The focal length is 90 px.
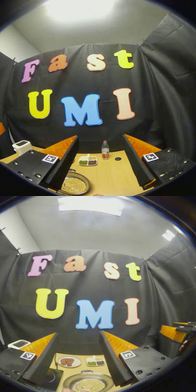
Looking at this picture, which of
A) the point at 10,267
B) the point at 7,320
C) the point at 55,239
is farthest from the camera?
the point at 55,239

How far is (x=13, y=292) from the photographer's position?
660mm

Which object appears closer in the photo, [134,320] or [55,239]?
[134,320]

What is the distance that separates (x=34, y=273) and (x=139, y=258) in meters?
1.513

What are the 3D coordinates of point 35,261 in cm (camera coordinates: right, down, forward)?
(-78.4, -49.5, 84.9)

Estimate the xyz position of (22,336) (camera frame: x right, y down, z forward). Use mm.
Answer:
(-782, 555, 566)

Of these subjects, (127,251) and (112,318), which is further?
(127,251)

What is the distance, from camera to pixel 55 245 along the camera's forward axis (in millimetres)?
2129

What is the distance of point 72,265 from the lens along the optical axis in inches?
36.74

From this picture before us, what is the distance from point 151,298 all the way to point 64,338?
1128 millimetres

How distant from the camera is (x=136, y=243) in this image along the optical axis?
6.624 feet

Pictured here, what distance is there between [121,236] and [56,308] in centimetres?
253.5

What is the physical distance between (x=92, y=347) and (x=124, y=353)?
0.828 meters

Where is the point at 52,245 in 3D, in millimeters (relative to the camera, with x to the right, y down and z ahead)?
(-1350, -1810, 2107)

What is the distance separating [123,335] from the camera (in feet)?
2.598

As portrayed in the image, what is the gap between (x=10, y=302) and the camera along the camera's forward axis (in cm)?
61.3

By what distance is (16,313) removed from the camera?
61.0 cm

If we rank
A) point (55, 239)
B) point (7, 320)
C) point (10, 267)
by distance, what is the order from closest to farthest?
point (7, 320) → point (10, 267) → point (55, 239)

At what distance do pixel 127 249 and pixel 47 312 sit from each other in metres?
2.727

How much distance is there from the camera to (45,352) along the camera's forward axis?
0.068m

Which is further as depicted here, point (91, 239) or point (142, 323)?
point (91, 239)

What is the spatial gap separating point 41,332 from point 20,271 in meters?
0.904

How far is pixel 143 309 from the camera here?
2.998 feet
